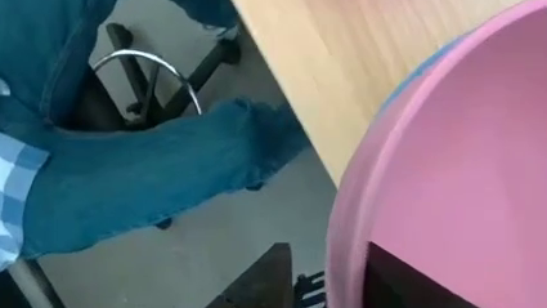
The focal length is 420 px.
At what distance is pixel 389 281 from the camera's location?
0.260 ft

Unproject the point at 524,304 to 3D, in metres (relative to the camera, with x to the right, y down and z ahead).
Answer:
(0.091, 0.054, 0.144)

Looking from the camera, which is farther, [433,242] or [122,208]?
[122,208]

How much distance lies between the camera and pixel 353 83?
213mm

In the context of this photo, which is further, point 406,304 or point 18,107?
point 18,107

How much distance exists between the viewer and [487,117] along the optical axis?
0.436 feet

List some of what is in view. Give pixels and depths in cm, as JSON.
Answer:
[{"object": "pink bowl", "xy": [536, 173], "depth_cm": 14.1}]

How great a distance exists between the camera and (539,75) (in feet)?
0.410

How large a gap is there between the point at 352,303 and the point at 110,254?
160.4 cm

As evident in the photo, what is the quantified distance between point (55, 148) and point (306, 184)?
705 mm

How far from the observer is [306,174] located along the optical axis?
1.191m

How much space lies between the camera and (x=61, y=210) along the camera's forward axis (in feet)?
2.039

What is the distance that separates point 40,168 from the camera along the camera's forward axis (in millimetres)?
632

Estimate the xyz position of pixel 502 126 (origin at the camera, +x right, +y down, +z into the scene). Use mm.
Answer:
(75, -9, 135)

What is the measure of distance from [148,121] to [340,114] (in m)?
1.062

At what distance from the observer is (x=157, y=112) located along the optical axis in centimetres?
121.2

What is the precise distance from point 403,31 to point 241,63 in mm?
1077

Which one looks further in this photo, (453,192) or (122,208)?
(122,208)
